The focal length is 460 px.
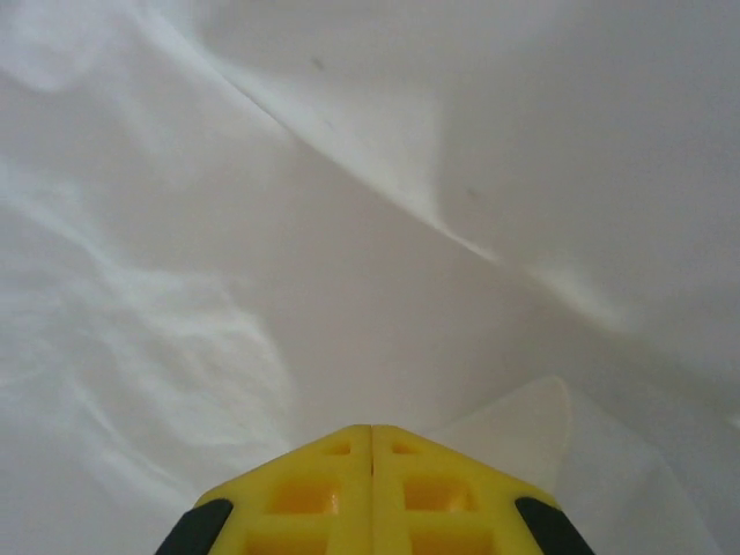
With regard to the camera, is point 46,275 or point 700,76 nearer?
point 700,76

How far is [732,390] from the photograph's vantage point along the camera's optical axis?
3.51 inches

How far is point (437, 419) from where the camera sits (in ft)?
0.391

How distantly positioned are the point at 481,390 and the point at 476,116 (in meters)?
0.065

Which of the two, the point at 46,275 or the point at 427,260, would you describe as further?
the point at 46,275

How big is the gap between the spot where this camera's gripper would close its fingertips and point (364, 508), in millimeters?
32

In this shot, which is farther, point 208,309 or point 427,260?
point 208,309

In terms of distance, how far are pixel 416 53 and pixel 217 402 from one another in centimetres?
12.5

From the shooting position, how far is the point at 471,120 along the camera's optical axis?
4.06 inches

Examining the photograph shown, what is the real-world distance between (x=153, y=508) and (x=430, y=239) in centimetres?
16.1

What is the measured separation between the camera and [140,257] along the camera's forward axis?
0.161 metres

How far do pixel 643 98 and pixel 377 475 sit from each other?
8.6 centimetres

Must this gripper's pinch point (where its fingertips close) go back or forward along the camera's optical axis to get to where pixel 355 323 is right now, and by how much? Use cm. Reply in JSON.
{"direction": "forward", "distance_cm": 3.3}

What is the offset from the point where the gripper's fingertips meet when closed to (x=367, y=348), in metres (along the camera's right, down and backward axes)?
(-0.001, -0.016, -0.033)

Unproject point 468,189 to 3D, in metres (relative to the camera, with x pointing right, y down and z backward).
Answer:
(0.024, -0.021, -0.106)

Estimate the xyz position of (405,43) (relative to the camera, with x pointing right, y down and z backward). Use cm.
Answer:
(1.0, -5.6, -10.7)

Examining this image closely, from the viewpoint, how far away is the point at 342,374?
13.1 cm

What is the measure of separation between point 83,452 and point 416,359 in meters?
0.170

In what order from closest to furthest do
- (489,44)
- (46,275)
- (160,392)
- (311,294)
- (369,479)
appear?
(369,479) → (489,44) → (311,294) → (160,392) → (46,275)

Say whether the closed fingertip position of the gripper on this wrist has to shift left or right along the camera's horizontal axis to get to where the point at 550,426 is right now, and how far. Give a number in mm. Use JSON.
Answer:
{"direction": "right", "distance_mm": 42}

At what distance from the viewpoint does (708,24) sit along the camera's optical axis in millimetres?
82

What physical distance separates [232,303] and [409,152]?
0.243ft

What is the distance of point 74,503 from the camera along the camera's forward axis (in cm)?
21.0

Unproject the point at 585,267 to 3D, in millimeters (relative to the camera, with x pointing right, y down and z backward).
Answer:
(48, -2, -98)

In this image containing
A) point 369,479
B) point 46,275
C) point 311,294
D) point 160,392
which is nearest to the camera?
point 369,479

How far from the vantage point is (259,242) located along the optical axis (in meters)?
0.136

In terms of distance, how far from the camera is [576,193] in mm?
96
